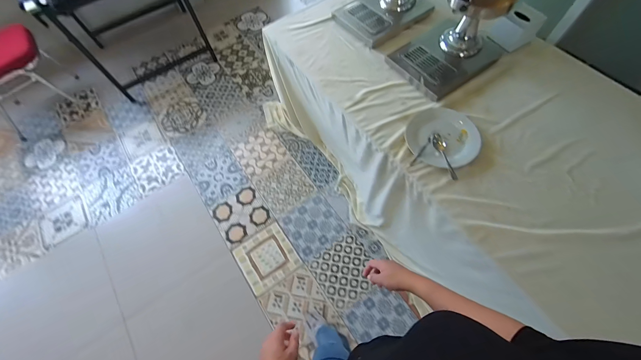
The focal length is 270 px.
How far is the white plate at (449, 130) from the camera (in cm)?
86.0
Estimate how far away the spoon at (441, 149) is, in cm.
83.2
